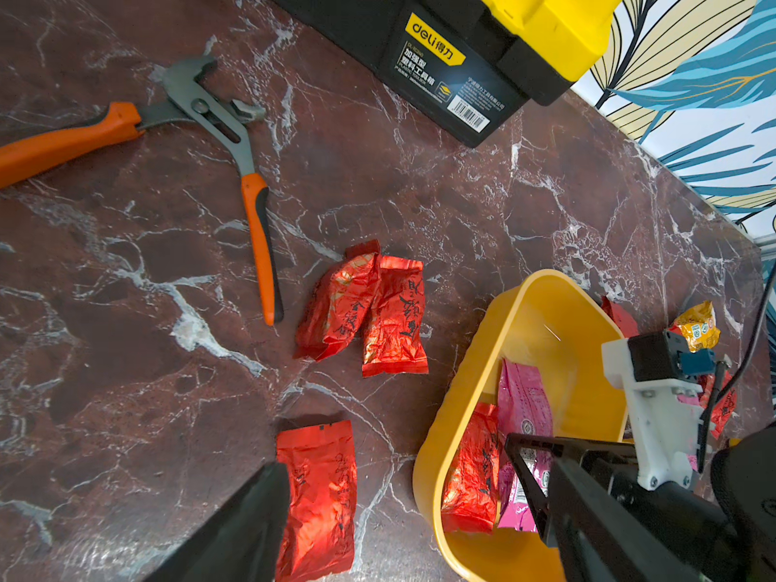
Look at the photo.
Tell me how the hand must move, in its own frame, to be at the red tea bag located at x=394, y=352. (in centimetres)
It's 1.9 cm left, 7.3 cm down and 15.1 cm forward in the gripper's frame.
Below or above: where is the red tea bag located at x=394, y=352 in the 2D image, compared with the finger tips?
In the 2D image, the red tea bag located at x=394, y=352 is above the finger tips.
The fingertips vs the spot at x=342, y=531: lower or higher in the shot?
In the shot, the fingertips appear higher than the spot at x=342, y=531.
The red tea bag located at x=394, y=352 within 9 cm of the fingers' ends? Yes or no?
No.
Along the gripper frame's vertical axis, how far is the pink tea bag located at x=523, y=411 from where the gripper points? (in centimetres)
It's 14.1 cm down in the gripper's frame.
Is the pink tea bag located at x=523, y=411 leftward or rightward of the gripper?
That's right.
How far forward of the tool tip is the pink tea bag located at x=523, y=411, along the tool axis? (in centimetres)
About 15.9 cm.
